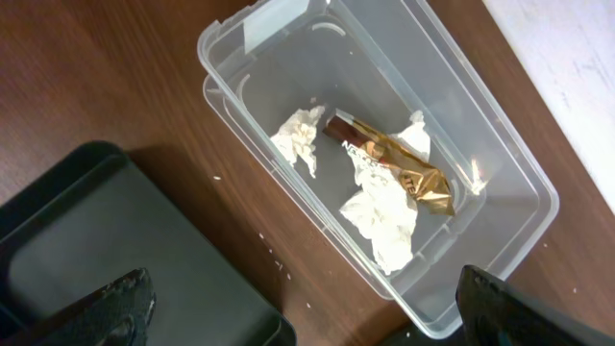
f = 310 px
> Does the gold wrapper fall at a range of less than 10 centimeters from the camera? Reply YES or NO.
NO
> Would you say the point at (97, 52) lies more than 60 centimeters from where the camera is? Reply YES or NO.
NO
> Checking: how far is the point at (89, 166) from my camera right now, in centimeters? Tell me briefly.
The camera is separated from the point at (89, 166) by 29.5 centimeters.
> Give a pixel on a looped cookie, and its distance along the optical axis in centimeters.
There isn't a looped cookie in this view.
